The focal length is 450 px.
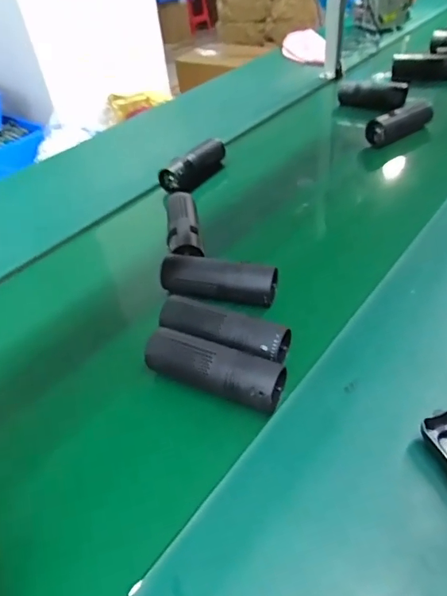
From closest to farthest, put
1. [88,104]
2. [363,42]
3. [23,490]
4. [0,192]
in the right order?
[23,490]
[0,192]
[363,42]
[88,104]

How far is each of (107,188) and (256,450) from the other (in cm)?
72.1

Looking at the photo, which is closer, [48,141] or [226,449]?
[226,449]

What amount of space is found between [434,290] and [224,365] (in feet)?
1.10

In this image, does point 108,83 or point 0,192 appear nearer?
point 0,192

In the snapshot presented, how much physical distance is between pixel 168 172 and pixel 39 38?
1243 mm

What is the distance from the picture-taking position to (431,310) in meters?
0.62

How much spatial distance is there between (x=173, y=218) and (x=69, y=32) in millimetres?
1483

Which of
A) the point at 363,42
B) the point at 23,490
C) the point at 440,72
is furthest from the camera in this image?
the point at 363,42

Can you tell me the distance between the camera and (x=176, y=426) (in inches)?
22.87

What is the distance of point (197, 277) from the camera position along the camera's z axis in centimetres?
63.0

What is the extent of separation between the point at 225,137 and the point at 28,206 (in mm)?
501

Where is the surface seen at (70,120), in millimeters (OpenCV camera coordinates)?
(-614, -711, 1788)

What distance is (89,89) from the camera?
1871mm

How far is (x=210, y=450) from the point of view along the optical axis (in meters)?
0.57

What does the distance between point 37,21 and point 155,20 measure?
57.9 centimetres

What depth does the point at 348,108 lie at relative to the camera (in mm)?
1240

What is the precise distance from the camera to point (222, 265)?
617mm

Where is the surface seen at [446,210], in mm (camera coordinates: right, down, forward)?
(369, -144, 740)

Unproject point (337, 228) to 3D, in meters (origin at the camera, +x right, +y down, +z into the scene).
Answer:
(0.434, -0.265, 1.707)

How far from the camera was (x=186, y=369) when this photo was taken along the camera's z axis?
515 millimetres

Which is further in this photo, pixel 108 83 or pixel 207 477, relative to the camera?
pixel 108 83

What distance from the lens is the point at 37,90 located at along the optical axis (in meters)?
2.12
